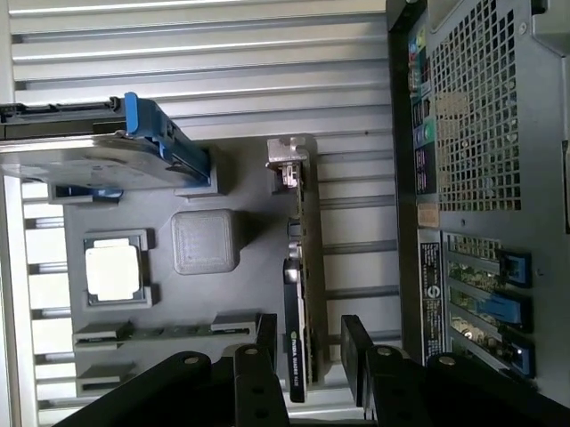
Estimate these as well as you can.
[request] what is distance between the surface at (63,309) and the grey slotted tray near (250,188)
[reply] Around 19.4 centimeters.
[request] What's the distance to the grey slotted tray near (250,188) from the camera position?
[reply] Around 29.5 centimeters.
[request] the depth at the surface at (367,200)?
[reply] Around 30.2 centimeters.
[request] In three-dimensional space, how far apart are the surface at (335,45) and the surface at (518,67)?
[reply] Around 17.7 centimeters.
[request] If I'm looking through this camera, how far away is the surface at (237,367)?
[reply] Around 10.1 centimeters.
